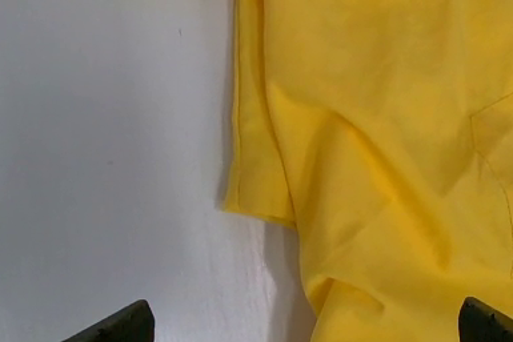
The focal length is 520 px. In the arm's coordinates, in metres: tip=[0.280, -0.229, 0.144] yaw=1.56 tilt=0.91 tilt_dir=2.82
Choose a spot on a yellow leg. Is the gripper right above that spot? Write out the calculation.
Yellow leg: pixel (440, 125)
Spot straight below the gripper: (216, 278)
Error right in the picture: about 0.122 m
Error up in the picture: about 0.081 m
Picture right, in the arm's axes = (cos(yaw), sin(yaw)) = (cos(1.56), sin(1.56)) = (0.011, 1.000)
Picture up, in the arm's axes = (-sin(yaw), cos(yaw)) = (-1.000, 0.011)
Move = error right * picture right + error up * picture up = 0.122 * (0.011, 1.000) + 0.081 * (-1.000, 0.011) = (-0.080, 0.123) m
Target = tip + move = (0.280, -0.229) + (-0.080, 0.123) = (0.200, -0.106) m
Distance to move = sqrt((-0.080)^2 + 0.123^2) = 0.147 m
Lined up (within 0.02 m)? 0.147 >= 0.02, so no
